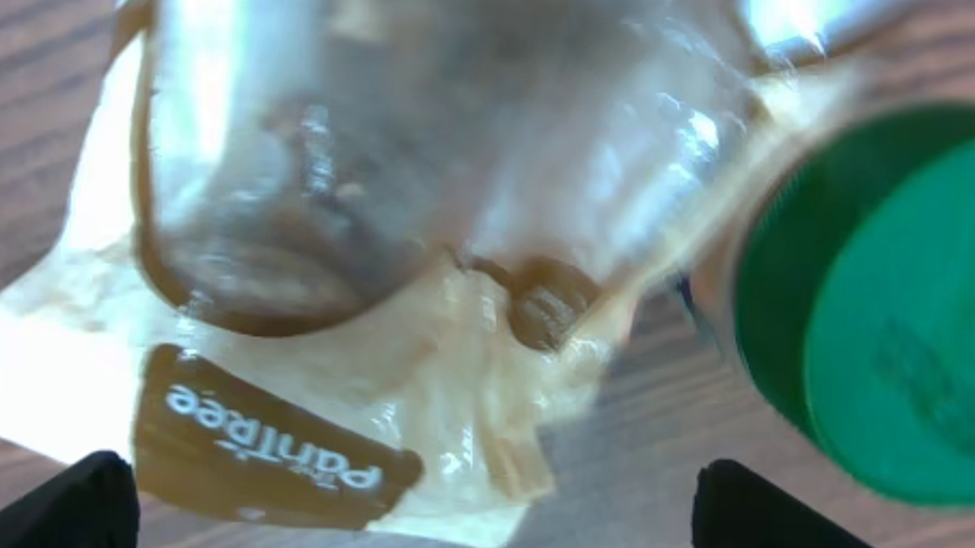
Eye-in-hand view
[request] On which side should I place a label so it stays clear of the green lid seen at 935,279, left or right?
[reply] left
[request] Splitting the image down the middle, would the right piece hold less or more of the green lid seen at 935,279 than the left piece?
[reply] more
